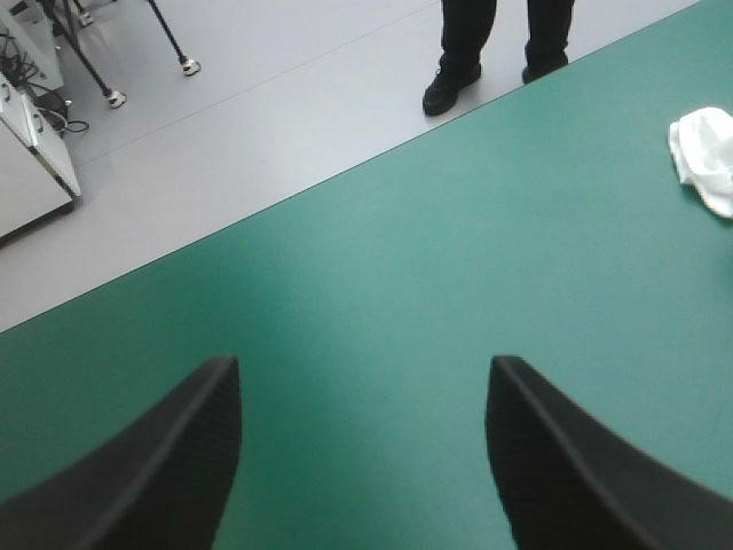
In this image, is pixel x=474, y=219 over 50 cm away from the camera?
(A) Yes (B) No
A
